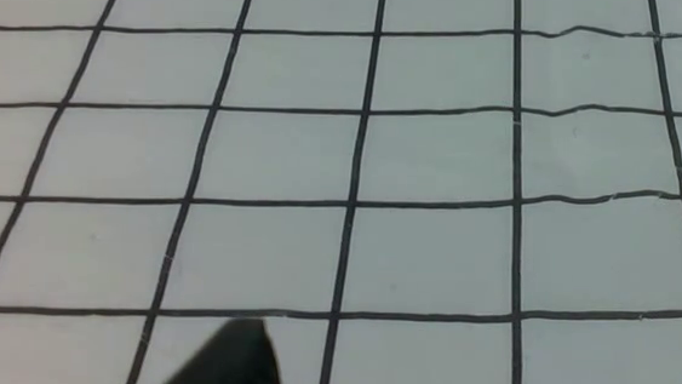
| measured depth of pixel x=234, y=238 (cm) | 30.7 |
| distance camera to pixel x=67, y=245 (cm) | 31.2 |
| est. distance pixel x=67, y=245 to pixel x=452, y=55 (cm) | 13.3 |
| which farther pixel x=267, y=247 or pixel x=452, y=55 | pixel x=452, y=55 |
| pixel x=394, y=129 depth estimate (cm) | 33.3 |
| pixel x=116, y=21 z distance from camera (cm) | 38.2 |
